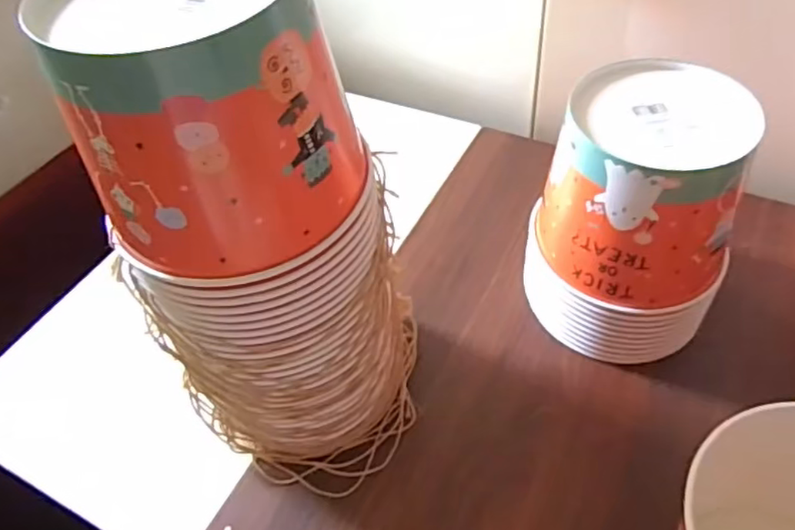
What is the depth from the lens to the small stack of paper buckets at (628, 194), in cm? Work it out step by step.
Edges: (682, 61), (599, 362)
Real span across the line of sight ≈ 25.7 cm
Apparent span = √((682 − 599)² + (362 − 61)²) = 312 px
Focal length ≈ 610 px
Distance from the camera = focal length × real span ÷ apparent span = 610 × 25.7 ÷ 312 = 50.2 cm
